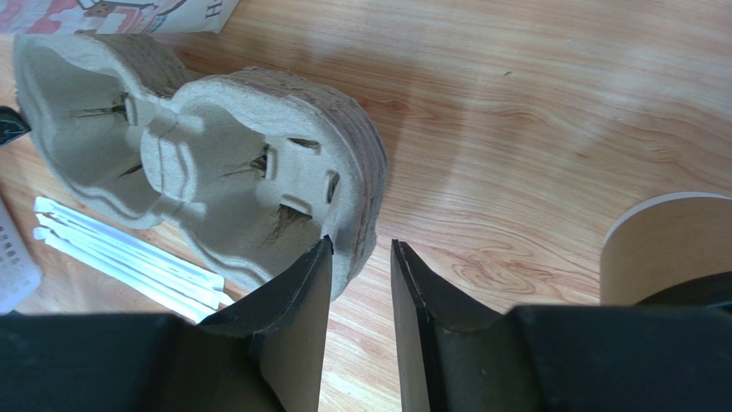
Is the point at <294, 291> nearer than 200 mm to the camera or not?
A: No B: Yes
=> B: Yes
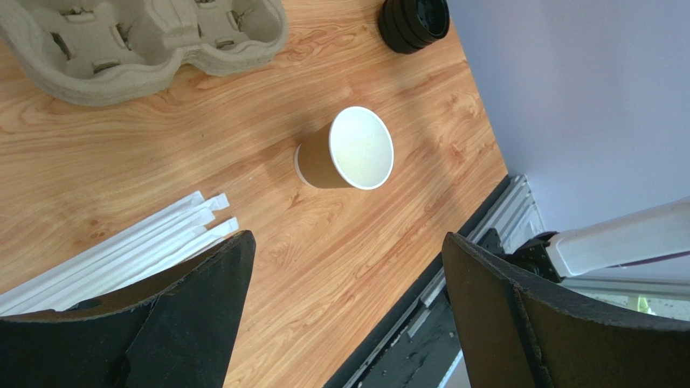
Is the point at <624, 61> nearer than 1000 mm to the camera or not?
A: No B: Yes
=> B: Yes
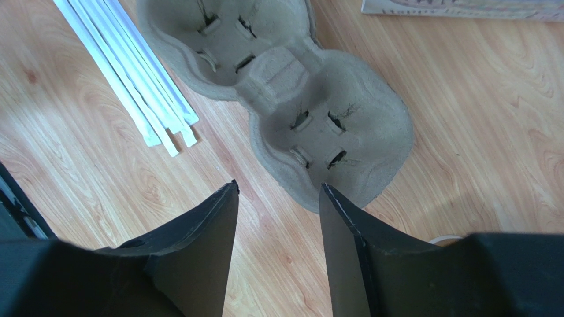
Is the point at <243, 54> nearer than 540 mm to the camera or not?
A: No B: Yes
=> B: Yes
